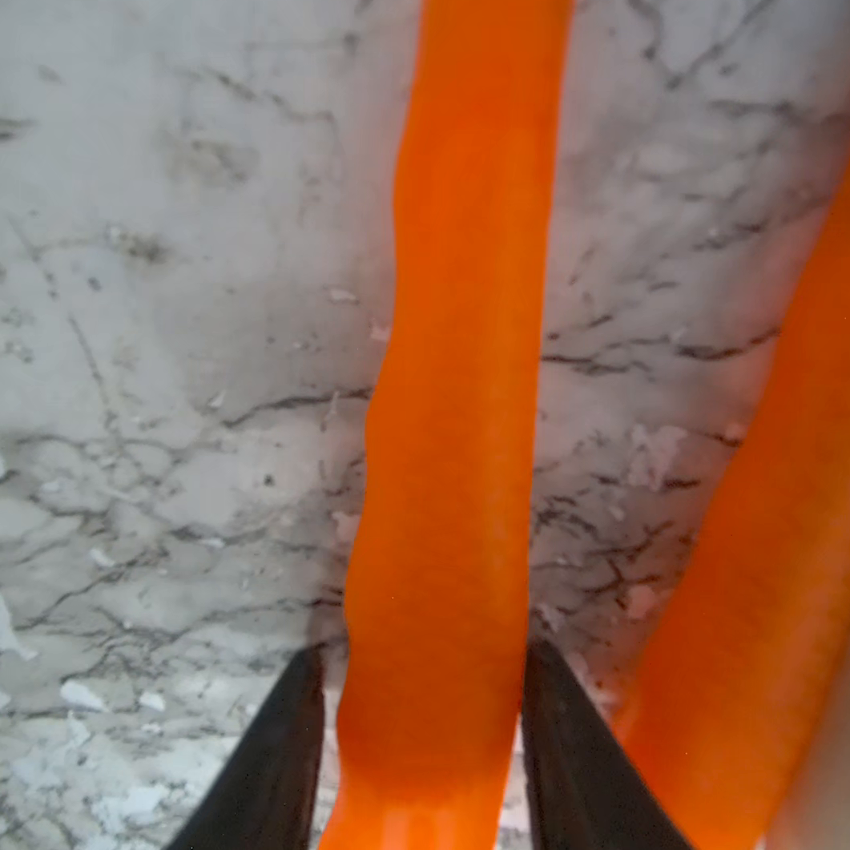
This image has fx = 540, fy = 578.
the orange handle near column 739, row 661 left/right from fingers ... Right: 1.8 in
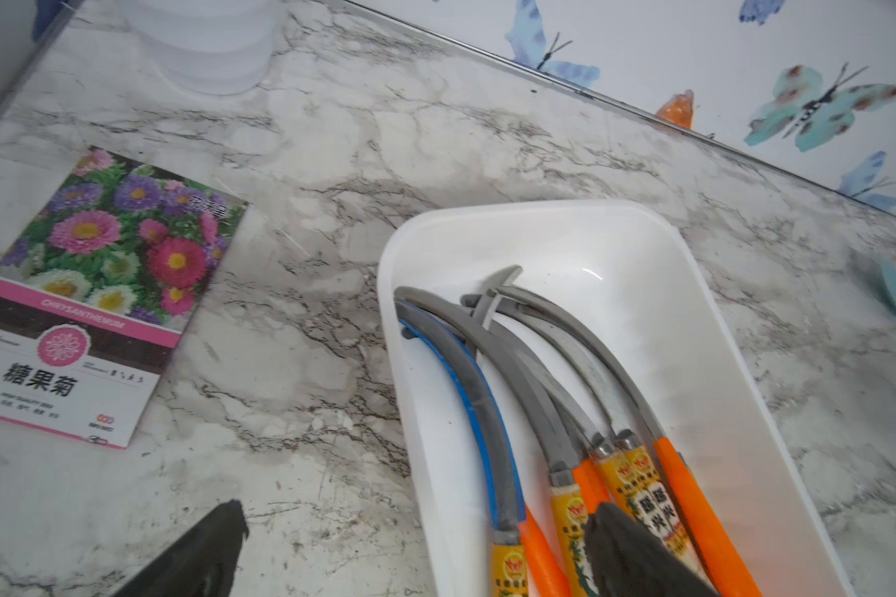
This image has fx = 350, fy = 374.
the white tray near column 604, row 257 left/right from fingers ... Right: 7.0 in
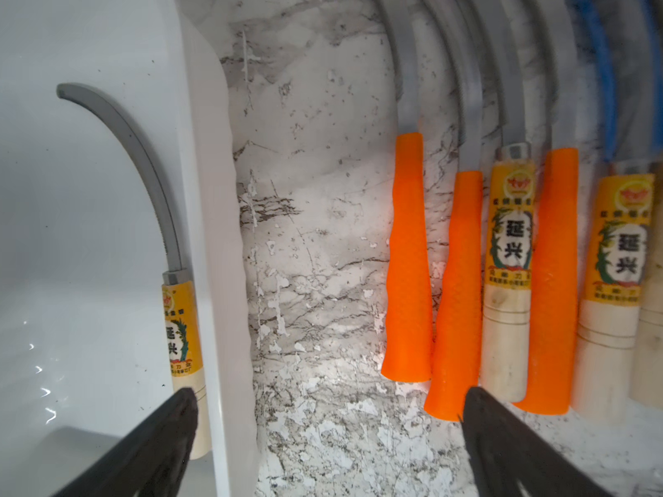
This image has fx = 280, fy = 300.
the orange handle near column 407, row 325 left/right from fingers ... Right: 2.0 in
